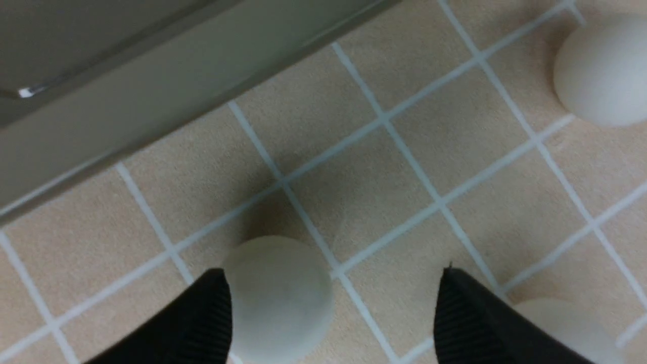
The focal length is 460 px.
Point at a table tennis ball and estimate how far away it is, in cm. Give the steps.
Pixel: (600, 62)
Opposite edges: (600, 23), (600, 125)
Size in pixels = 125 − 23 = 102 px
Physical size ≈ 3.8 cm
Depth = focal length × physical size ÷ size in pixels = 460 × 3.8 ÷ 102 = 17.1 cm
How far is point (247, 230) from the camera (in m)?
0.171
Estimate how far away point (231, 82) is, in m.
0.086
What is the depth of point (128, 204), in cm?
16.9
